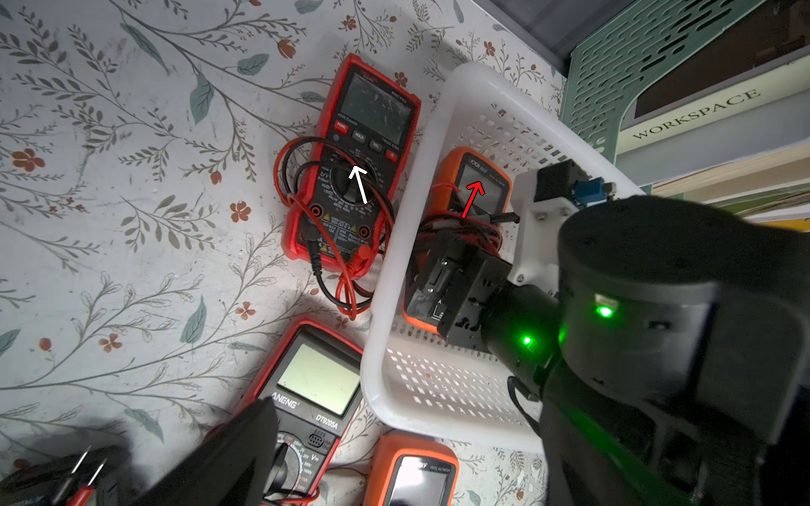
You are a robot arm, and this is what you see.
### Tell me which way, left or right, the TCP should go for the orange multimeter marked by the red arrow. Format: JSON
{"estimate": "right"}

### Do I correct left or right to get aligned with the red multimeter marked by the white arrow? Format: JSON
{"estimate": "left"}

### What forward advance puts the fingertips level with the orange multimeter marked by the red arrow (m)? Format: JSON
{"estimate_m": 0.225}

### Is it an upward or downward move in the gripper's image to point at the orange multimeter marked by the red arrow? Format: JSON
{"estimate": "up"}

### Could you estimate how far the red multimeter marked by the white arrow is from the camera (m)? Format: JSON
{"estimate_m": 0.226}

